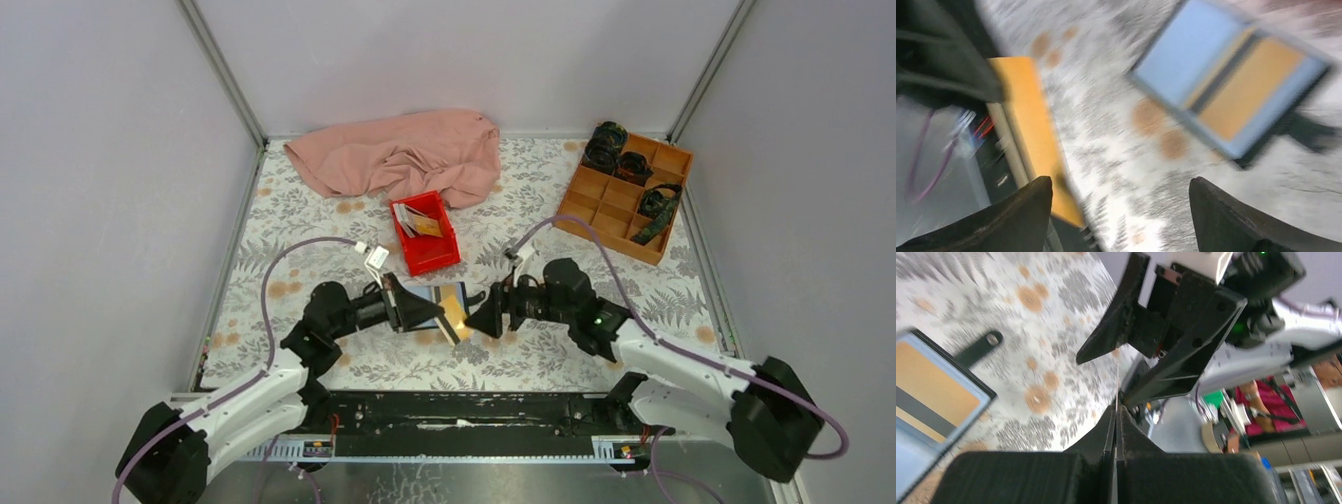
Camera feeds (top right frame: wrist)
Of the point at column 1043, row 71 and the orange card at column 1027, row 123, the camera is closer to the orange card at column 1027, row 123.
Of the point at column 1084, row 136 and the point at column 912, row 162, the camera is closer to the point at column 1084, row 136.
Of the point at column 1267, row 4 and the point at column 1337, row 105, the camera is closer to the point at column 1337, row 105.
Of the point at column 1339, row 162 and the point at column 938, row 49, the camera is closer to the point at column 938, row 49.
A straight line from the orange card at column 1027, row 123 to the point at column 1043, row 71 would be 29.1 cm long.
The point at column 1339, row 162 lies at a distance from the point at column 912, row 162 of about 64.2 cm.
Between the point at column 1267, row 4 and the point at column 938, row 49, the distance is 25.4 cm.
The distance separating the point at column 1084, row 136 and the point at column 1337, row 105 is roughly 23.6 cm.
